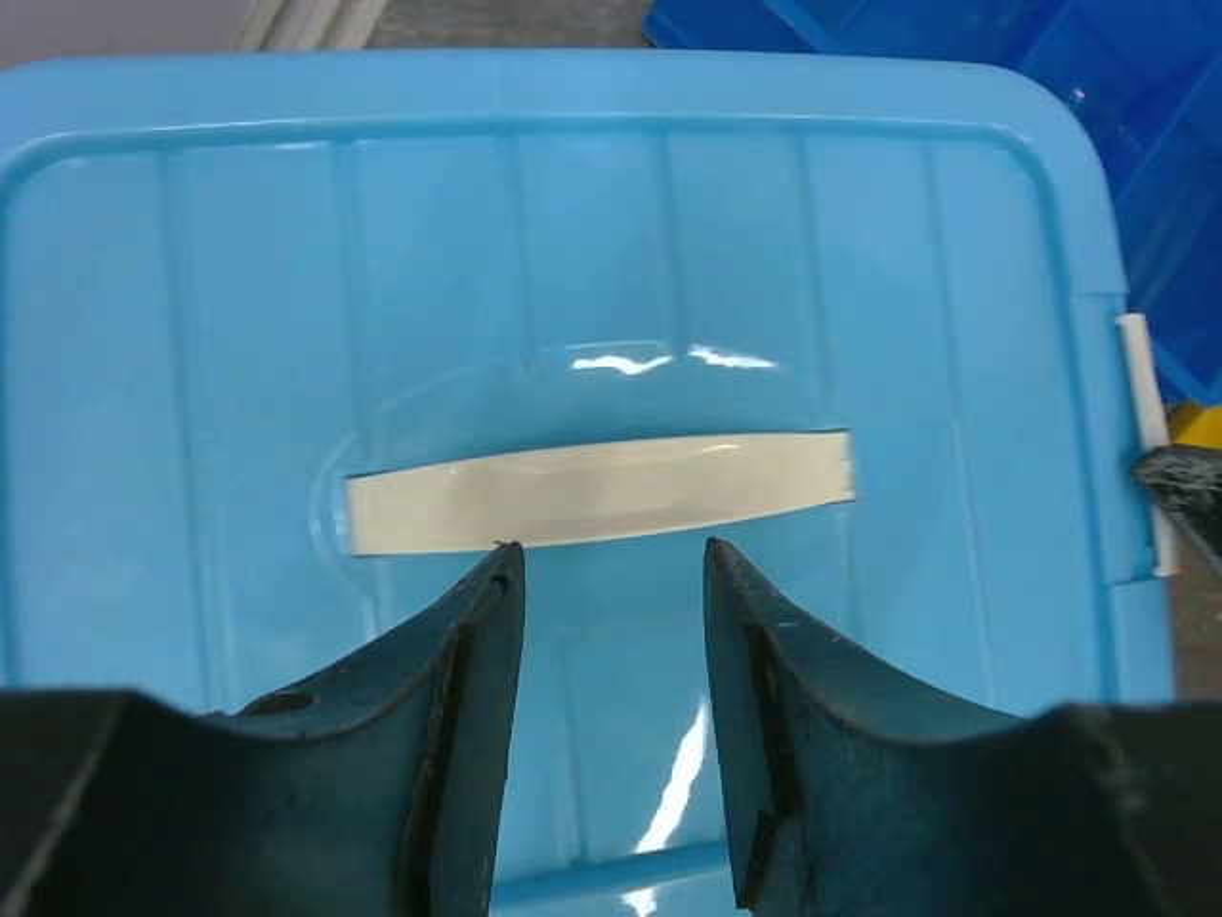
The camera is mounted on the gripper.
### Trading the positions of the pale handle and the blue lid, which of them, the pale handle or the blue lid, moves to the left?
The pale handle.

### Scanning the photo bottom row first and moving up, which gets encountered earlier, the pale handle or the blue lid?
The pale handle.

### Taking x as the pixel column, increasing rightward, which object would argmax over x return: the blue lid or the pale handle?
The pale handle.

